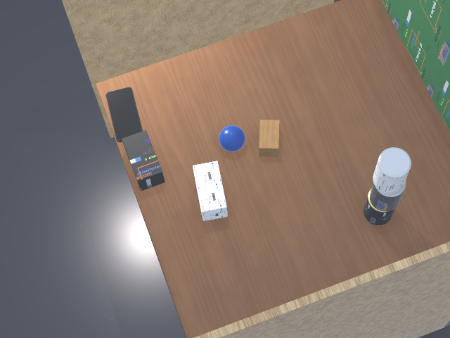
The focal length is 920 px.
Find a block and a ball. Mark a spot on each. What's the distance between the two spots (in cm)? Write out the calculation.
Block: at (268, 138), depth ~ 240.7 cm
Ball: at (232, 138), depth ~ 239.6 cm
Difference across the image ~ 9.5 cm
Depth difference = 240.7 - 239.6 = 1.1 cm
Straight-line distance = sqrt(difference across the image**2 + depth difference**2) = sqrt(9.5**2 + 1.1**2) = 9.6 cm
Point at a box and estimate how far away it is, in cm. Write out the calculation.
Location: (143, 160)
Opposite edges: (134, 134), (153, 186)
Span in the image = sqrt((153 - 134)**2 + (186 - 134)**2) = 55 px
True span ~ 14.3 cm
Depth = focal length * true span / span in the image = 920 * 14.3 / 55 = 239.2 cm
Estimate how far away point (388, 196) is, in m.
2.16
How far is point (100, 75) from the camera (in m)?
3.03
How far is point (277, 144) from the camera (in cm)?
239.9
